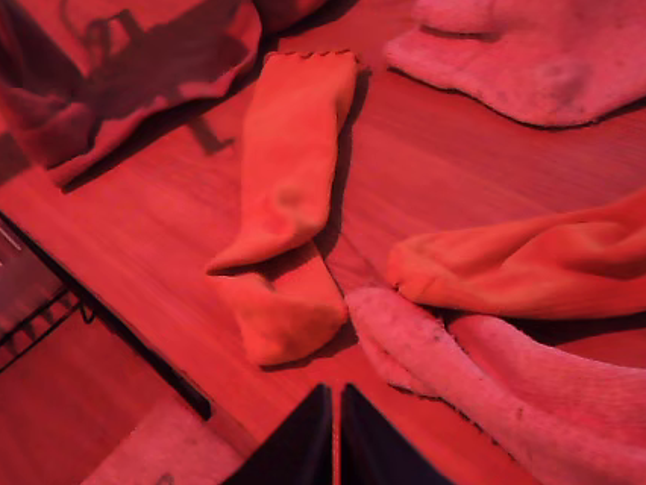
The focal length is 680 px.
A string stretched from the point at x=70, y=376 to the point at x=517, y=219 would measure 118.5 centimeters.
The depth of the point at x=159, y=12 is 53.9 centimeters.
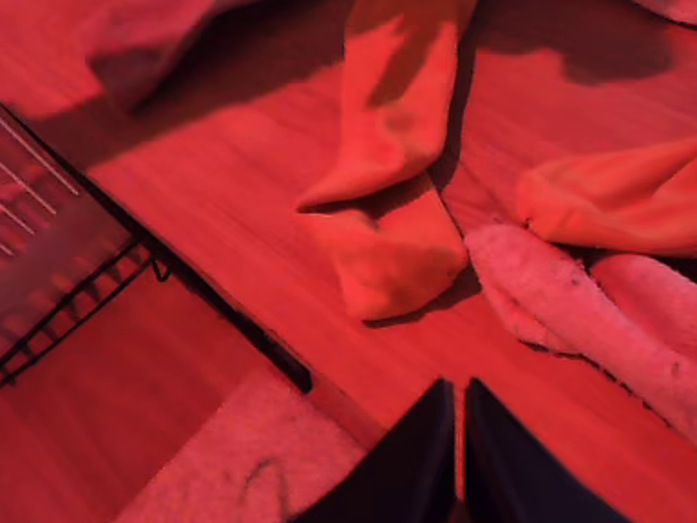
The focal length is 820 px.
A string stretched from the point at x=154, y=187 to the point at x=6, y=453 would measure 110.3 centimeters.
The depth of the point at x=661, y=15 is 35.5 centimeters.
